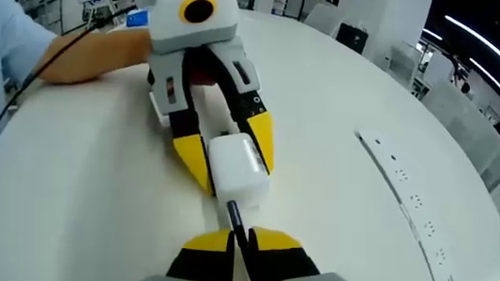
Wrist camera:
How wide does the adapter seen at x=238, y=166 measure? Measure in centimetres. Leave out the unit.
4
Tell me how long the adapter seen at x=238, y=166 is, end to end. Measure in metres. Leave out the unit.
0.06
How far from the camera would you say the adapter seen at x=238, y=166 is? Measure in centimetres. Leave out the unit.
14
